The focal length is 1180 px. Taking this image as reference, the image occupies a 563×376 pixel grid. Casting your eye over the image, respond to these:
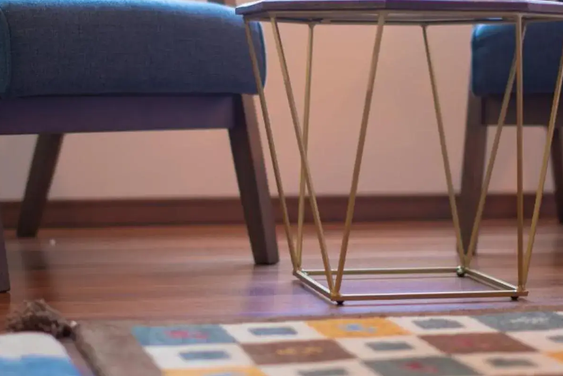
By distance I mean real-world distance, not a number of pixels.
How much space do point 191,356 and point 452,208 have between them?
787 millimetres

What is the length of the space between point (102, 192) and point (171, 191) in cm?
17

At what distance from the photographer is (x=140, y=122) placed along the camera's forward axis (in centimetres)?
195

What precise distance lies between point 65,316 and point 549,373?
645 millimetres

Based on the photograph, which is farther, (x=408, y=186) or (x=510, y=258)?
(x=408, y=186)

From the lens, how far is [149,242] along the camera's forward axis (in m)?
2.49

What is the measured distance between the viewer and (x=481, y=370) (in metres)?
1.20

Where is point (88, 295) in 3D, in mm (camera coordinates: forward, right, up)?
(1741, -284, -157)

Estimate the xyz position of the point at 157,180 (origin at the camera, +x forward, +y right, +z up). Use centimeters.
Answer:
(290, -30, 2)

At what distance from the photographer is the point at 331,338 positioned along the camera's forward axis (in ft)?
4.46

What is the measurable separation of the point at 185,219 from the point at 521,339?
1.63 m

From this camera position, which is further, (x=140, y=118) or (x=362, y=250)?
(x=362, y=250)

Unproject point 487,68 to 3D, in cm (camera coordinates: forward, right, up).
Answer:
(224, 39, 23)

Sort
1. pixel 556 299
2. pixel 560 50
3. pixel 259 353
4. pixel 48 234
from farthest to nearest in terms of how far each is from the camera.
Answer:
pixel 48 234
pixel 560 50
pixel 556 299
pixel 259 353

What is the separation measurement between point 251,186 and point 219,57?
0.92ft

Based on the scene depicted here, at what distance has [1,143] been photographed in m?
2.81

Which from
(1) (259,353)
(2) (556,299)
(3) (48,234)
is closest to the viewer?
(1) (259,353)

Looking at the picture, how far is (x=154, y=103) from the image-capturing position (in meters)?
1.96

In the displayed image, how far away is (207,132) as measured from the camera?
9.48 ft

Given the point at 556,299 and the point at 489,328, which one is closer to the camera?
the point at 489,328

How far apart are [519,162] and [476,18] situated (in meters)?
0.25

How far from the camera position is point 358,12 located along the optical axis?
160 centimetres

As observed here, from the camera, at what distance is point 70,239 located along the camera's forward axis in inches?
101
